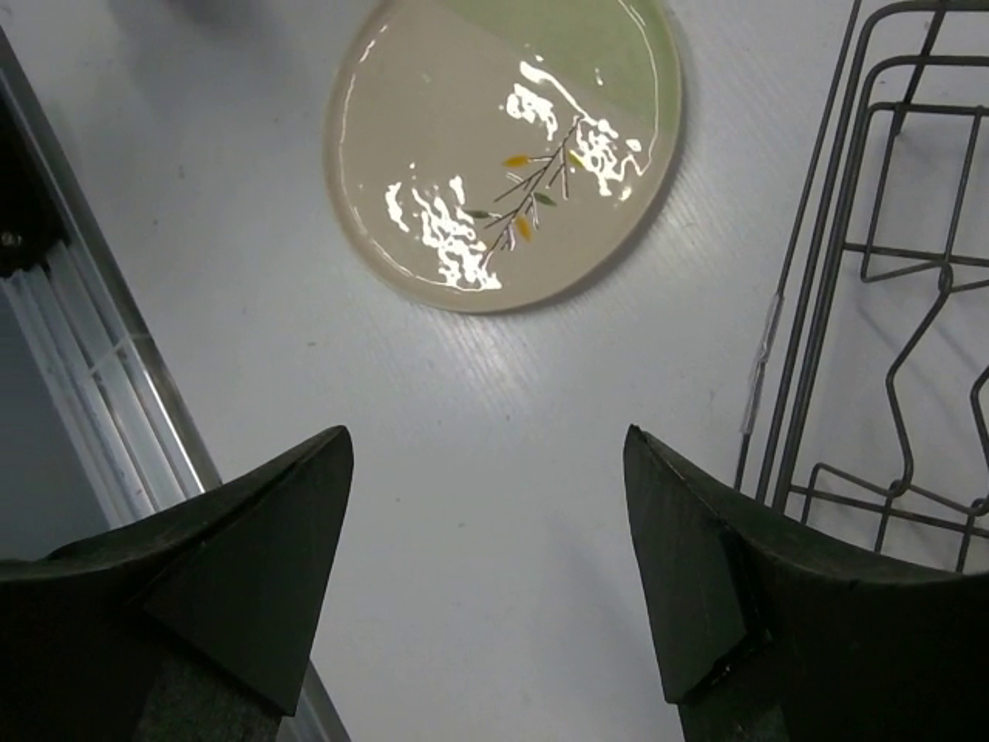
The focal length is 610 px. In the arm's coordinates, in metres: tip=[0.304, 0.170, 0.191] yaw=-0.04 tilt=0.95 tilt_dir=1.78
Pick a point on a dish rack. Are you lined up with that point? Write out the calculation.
Dish rack: pixel (870, 439)
Spot straight below the gripper: (611, 415)
Offset right in the picture ≈ 0.119 m
Offset up in the picture ≈ -0.009 m
Picture right, in the arm's axes = (cos(yaw), sin(yaw)) = (cos(-0.04), sin(-0.04)) = (0.999, -0.040)
Picture up, in the arm's axes = (-sin(yaw), cos(yaw)) = (0.040, 0.999)
Move = offset right * picture right + offset up * picture up = 0.119 * (0.999, -0.040) + (-0.009) * (0.040, 0.999) = (0.119, -0.014) m
Target = tip + move = (0.304, 0.170) + (0.119, -0.014) = (0.423, 0.156) m
Distance to move = sqrt(0.119^2 + (-0.014)^2) = 0.120 m
Lined up (within 0.02 m)? 0.120 >= 0.02, so no
